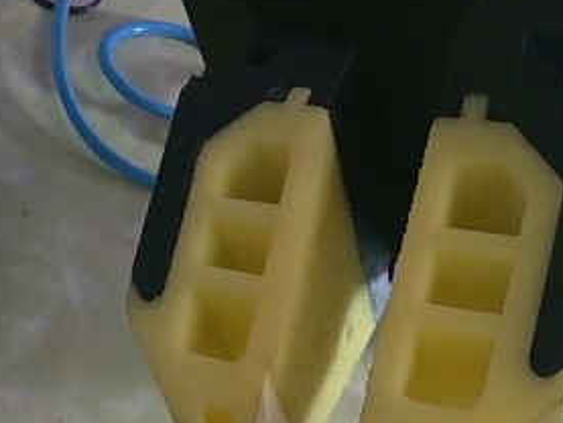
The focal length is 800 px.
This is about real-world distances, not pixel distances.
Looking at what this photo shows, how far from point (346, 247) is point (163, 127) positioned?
0.356 metres

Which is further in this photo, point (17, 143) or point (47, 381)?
point (17, 143)

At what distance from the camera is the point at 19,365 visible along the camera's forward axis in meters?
0.352

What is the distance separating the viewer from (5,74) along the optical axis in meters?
0.455

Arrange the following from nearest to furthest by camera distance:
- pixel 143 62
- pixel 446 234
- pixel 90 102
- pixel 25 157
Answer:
1. pixel 446 234
2. pixel 25 157
3. pixel 90 102
4. pixel 143 62

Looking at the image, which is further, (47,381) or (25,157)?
(25,157)

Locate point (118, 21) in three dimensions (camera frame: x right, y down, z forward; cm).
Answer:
(-10.3, -12.0, 52.2)

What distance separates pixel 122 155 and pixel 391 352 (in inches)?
14.40

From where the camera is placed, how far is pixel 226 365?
111mm

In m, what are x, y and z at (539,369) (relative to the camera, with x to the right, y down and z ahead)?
(0.032, 0.020, 0.098)

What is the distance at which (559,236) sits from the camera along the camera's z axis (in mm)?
103

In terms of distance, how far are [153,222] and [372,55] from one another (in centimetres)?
4.6

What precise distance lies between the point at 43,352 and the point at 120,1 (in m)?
0.267

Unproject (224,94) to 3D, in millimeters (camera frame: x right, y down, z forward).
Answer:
(-9, -18, 129)

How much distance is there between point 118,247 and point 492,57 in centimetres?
32.1

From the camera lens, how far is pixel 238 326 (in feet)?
0.387

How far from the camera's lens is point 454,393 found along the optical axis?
0.105m

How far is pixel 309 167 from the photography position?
0.120m

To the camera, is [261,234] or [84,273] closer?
[261,234]

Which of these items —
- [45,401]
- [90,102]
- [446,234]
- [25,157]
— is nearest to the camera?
[446,234]

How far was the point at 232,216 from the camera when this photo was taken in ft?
0.394

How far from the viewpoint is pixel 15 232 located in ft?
1.292

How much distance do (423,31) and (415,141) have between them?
23mm
